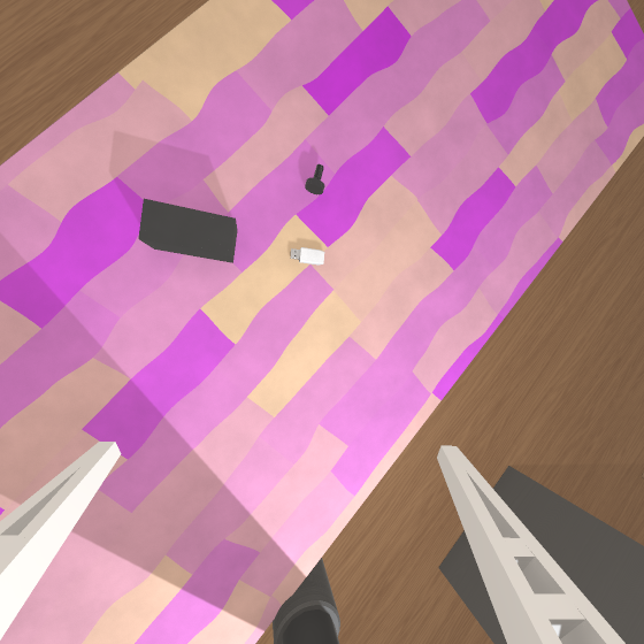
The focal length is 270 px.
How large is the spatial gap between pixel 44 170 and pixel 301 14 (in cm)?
35.4

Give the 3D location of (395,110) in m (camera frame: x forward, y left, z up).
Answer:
(0.380, -0.102, 0.294)

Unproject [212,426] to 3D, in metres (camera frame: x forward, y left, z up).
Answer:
(0.335, 0.135, -0.128)

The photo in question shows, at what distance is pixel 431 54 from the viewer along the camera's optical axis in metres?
0.391

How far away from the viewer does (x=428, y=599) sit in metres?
1.279

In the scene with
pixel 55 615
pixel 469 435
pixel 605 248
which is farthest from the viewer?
pixel 605 248

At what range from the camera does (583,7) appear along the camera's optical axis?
46.0 centimetres

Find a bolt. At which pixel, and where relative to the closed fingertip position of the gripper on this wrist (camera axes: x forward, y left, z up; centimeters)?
(315, 182), offset (24.6, -0.5, 21.0)

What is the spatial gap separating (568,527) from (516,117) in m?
1.439

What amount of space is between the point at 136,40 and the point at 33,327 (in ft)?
3.744

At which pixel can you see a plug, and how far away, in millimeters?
(308,255), 348 millimeters

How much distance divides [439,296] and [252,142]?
0.329 meters

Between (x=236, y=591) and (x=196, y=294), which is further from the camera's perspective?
(x=236, y=591)

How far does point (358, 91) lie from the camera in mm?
365

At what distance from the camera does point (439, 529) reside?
1.279 metres

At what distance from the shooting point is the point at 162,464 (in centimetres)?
32.3

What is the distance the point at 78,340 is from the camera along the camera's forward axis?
296 millimetres

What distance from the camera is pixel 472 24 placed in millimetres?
406

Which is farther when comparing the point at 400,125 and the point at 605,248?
the point at 605,248

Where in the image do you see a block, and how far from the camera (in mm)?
[188, 231], 278 mm
